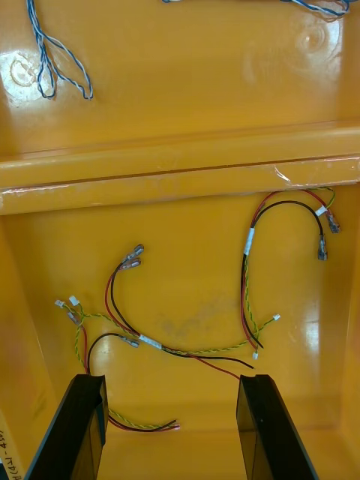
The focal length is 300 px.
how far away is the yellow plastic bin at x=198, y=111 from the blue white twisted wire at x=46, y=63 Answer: 11.6 cm
